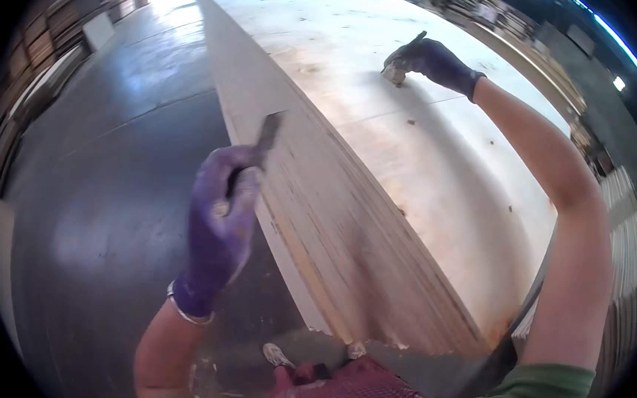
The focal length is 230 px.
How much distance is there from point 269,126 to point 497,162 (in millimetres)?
325

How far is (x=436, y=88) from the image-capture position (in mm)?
346

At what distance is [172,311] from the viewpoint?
18.1 cm

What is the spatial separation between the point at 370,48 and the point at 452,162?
32.4 centimetres

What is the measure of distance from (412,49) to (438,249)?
28.6cm

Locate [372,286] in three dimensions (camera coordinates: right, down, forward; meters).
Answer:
(0.078, 0.129, 0.311)

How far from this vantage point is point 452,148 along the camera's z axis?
26.9cm

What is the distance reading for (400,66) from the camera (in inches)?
12.06

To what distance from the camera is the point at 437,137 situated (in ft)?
0.903

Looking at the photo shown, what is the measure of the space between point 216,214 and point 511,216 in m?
0.336

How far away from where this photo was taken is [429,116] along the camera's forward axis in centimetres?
29.8

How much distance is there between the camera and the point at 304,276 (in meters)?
0.601

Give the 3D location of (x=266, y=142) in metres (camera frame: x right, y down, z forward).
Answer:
(-0.047, -0.050, 0.198)

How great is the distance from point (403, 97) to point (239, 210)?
292mm

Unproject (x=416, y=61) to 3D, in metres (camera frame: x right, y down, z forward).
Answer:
(0.149, -0.209, 0.281)

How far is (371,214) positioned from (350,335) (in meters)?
0.405

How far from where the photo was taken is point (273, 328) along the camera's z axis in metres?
1.278

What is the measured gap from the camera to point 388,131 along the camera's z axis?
26.5 cm
